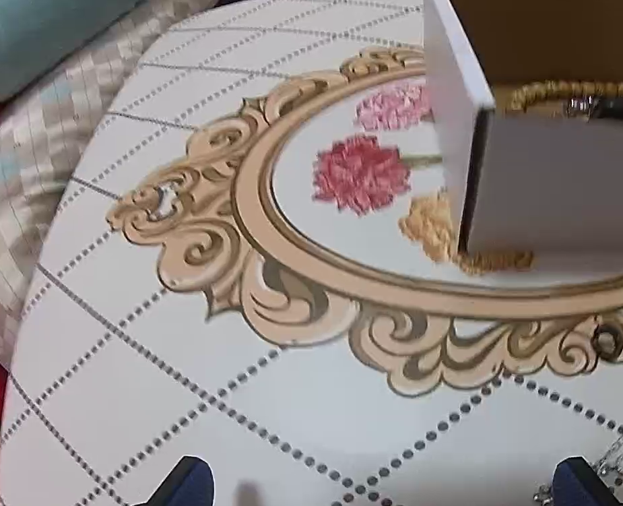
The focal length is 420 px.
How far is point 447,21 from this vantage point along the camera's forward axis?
0.119 metres

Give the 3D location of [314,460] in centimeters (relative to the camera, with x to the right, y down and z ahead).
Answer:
(0.0, 6.6, 12.1)

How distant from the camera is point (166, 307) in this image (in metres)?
0.166

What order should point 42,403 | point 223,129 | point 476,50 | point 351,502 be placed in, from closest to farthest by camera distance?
point 351,502 → point 42,403 → point 476,50 → point 223,129

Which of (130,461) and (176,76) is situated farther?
(176,76)

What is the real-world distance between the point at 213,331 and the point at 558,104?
0.652ft

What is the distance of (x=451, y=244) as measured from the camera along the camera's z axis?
152 mm

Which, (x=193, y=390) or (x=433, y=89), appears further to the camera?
(x=433, y=89)

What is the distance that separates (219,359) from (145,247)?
0.074m

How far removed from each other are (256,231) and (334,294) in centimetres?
4.7

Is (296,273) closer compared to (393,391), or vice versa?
(393,391)

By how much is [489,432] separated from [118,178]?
228mm

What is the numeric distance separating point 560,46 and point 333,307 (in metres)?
0.178

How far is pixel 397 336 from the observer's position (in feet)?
0.449

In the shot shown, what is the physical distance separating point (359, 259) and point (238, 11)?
0.289 metres

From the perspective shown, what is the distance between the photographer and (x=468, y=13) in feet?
0.546

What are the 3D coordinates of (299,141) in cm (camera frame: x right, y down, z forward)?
(-0.7, -5.5, 20.0)

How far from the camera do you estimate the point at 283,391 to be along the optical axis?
0.136 metres

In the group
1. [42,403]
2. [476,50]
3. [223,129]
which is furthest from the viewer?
[223,129]

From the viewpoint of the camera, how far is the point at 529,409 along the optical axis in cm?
11.3

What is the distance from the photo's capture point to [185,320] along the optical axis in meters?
0.160

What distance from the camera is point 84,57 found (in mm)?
328

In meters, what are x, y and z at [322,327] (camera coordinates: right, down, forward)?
(0.004, 0.026, 0.145)
